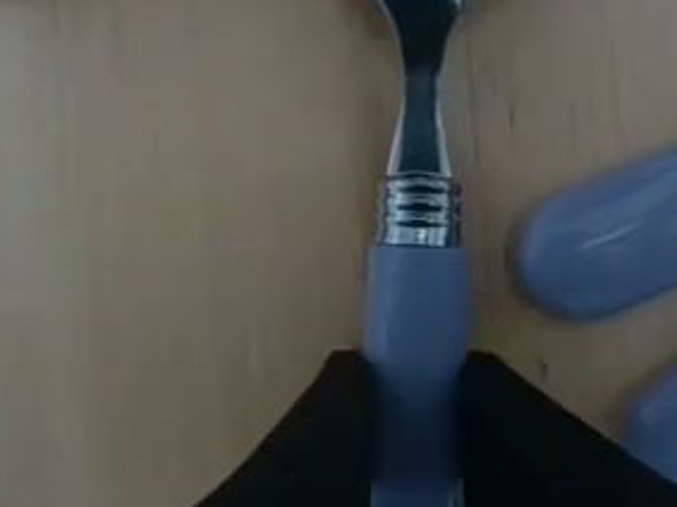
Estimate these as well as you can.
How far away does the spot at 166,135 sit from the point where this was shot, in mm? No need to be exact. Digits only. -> 87
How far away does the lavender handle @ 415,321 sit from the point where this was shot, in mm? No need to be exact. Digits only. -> 87
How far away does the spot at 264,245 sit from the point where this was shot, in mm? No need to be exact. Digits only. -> 88
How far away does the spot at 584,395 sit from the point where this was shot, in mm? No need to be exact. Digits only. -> 89
